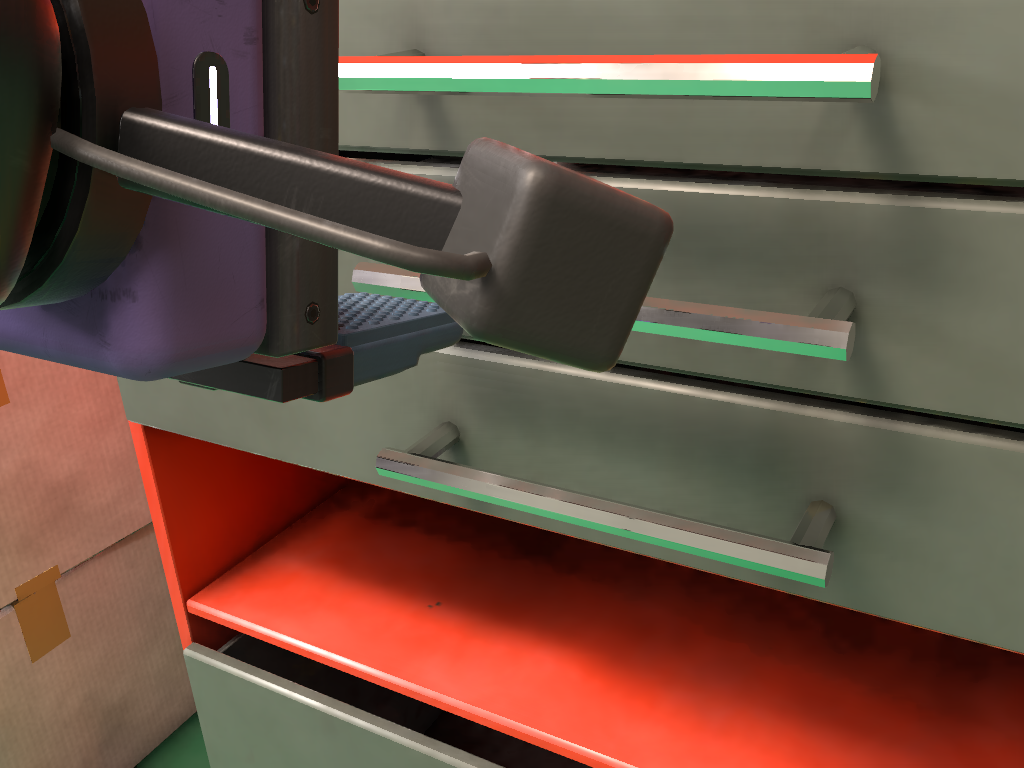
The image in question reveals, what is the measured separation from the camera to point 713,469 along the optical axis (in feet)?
1.33

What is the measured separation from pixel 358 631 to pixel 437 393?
245 millimetres

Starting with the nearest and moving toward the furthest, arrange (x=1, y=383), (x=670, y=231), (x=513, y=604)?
(x=670, y=231)
(x=513, y=604)
(x=1, y=383)

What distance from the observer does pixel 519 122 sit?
0.39 m

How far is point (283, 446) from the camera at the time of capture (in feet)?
1.78

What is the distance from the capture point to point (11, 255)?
0.471ft

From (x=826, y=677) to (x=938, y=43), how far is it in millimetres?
397

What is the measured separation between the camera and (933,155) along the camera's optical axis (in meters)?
0.32

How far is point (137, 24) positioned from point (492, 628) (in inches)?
21.24

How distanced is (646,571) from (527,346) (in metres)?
0.59

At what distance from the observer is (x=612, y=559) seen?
27.64 inches

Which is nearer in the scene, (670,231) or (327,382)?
(670,231)

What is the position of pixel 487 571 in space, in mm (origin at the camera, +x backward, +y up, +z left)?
(-697, -136, 18)

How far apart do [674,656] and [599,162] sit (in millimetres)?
346

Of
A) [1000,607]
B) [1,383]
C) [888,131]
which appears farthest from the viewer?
[1,383]

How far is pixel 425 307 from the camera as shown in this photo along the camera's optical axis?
26.3 centimetres

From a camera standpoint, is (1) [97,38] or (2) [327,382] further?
(2) [327,382]

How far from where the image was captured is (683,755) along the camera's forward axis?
20.77 inches

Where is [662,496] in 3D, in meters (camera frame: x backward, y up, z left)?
(-0.425, -0.050, -0.067)

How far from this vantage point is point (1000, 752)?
517mm

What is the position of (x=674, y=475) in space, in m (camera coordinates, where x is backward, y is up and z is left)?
(-0.418, -0.040, -0.071)

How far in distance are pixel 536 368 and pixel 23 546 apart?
2.466 ft

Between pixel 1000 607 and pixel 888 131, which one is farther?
pixel 1000 607
